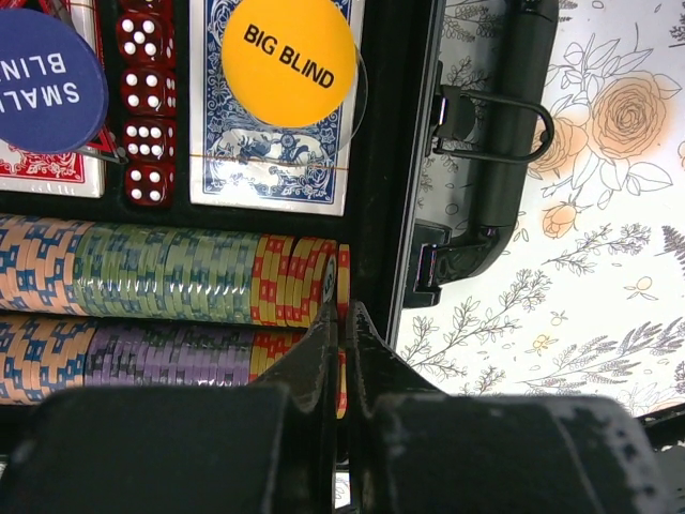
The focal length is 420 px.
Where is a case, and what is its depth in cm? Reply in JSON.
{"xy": [398, 161], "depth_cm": 15.7}
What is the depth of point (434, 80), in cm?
14.4
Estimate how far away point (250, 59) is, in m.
0.15
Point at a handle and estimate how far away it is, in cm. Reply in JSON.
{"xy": [521, 182], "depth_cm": 18.9}
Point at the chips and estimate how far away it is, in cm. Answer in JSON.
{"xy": [161, 284], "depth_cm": 16.3}
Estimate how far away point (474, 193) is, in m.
0.19
